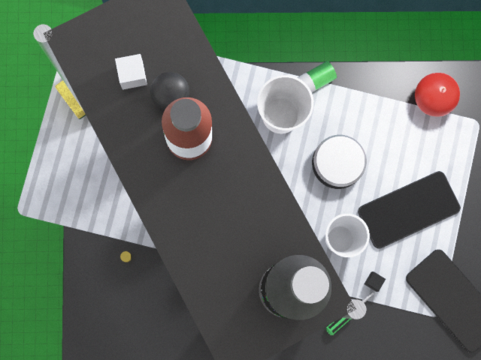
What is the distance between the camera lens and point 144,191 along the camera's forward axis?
3.040 ft

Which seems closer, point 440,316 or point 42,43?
point 42,43

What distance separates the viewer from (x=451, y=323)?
4.392 feet

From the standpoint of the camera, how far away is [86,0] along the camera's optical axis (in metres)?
2.058

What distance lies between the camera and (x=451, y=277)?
4.428 ft

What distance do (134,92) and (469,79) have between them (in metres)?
0.689

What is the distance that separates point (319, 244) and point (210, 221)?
0.401 ft

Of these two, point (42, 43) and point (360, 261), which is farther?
point (360, 261)

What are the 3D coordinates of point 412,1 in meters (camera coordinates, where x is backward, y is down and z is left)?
(-2.007, -0.427, -0.409)

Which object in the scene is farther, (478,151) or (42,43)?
(478,151)

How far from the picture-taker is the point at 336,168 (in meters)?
1.343

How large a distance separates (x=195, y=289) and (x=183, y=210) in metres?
0.087

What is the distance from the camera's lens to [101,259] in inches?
53.00

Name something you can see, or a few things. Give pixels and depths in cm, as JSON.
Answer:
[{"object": "can", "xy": [339, 161], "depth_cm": 134.4}, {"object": "cube", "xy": [374, 281], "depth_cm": 133.0}]

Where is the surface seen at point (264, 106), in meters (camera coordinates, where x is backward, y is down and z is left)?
(-1.373, -0.119, -0.040)

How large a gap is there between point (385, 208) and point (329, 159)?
4.85 inches

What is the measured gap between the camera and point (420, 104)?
4.455 feet

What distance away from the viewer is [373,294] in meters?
1.340
